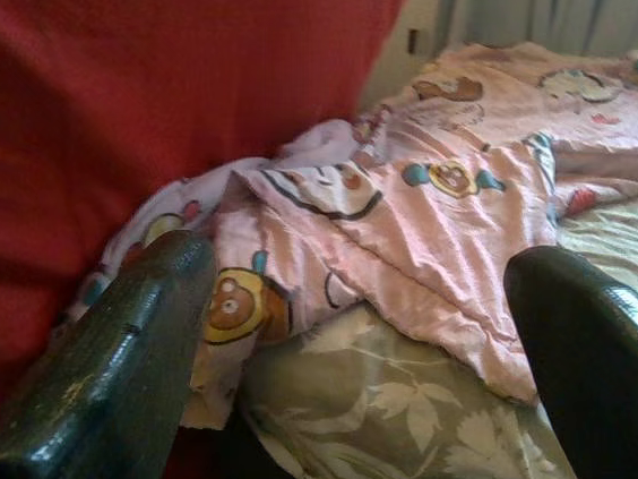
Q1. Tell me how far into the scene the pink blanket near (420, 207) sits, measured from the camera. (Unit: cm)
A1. 54.5 cm

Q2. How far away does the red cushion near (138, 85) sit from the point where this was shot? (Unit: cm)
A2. 41.8 cm

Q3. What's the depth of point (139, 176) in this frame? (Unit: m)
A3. 0.501 m

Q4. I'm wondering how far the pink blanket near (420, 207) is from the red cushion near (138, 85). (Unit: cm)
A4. 33.0 cm

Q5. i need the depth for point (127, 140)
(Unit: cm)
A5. 44.6 cm

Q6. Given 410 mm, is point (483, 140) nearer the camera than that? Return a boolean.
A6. false

